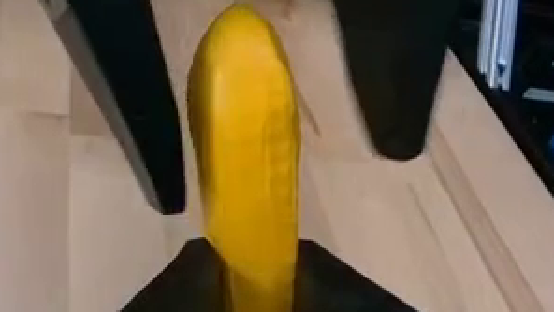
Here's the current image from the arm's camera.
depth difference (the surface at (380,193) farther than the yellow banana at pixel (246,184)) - 27.9 centimetres
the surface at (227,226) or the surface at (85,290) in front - The surface at (227,226)
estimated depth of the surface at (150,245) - 28.6 centimetres
